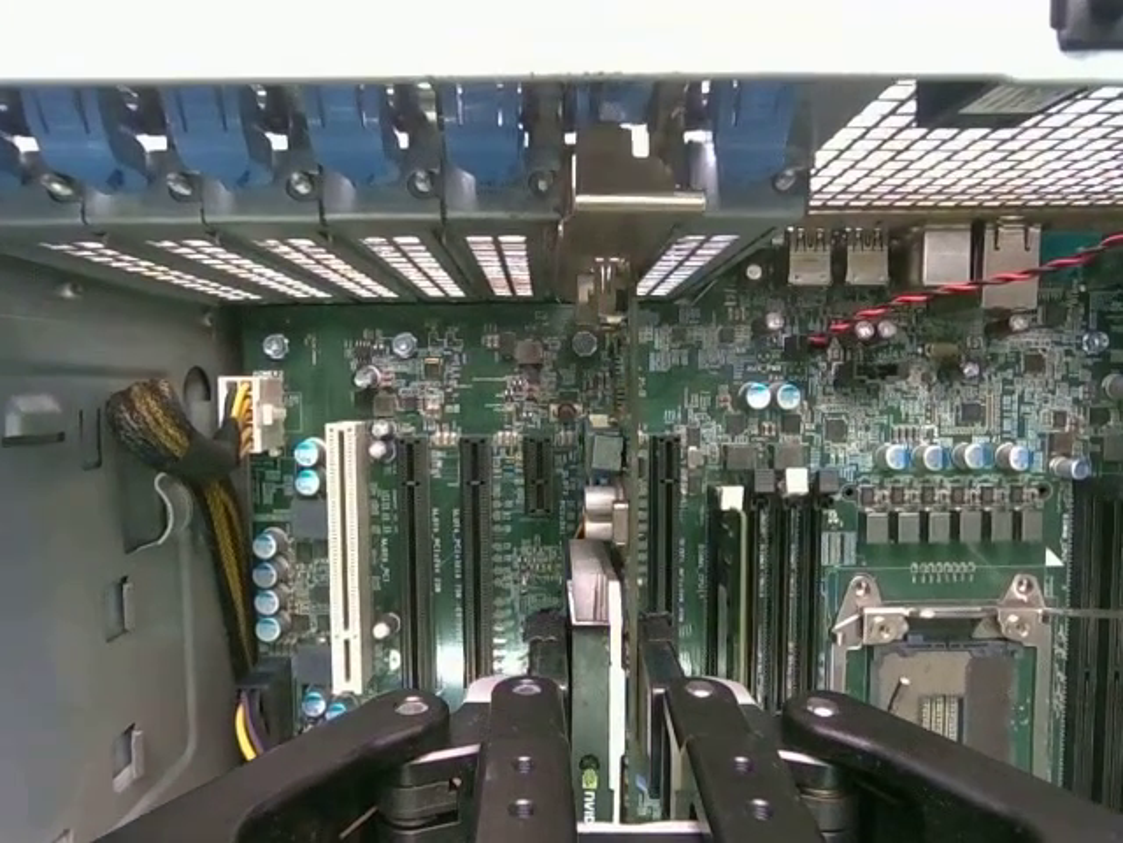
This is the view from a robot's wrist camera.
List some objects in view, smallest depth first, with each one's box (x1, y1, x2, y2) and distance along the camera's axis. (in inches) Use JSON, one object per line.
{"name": "blue plastic clip", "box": [300, 84, 400, 184], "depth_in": 4.0}
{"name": "blue plastic clip", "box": [709, 81, 795, 191], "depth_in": 4.0}
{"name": "blue plastic clip", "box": [440, 84, 525, 188], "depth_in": 4.0}
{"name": "blue plastic clip", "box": [21, 88, 147, 193], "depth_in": 4.0}
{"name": "blue plastic clip", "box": [160, 86, 274, 190], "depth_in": 4.0}
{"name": "blue plastic clip", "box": [577, 83, 653, 126], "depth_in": 4.1}
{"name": "black cable bundle", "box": [107, 379, 256, 676], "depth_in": 6.2}
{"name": "white expansion slot", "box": [325, 422, 374, 694], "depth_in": 8.4}
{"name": "black memory slot", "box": [460, 437, 493, 687], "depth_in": 8.6}
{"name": "black expansion slot", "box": [523, 434, 554, 516], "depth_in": 8.7}
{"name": "blue capacitor", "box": [293, 469, 323, 497], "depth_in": 8.7}
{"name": "black expansion slot", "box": [647, 436, 683, 618], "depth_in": 8.8}
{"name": "blue capacitor", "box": [874, 443, 911, 472], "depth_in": 8.8}
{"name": "black expansion slot", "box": [707, 486, 762, 688], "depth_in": 8.8}
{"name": "green computer motherboard", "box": [244, 263, 1123, 780], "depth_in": 8.9}
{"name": "blue capacitor", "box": [300, 688, 328, 720], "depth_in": 8.9}
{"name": "blue capacitor", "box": [325, 695, 358, 720], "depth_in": 8.9}
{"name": "black expansion slot", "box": [397, 437, 435, 690], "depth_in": 8.9}
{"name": "black memory slot", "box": [791, 495, 823, 694], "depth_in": 9.1}
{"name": "black expansion slot", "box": [1063, 481, 1123, 810], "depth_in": 9.2}

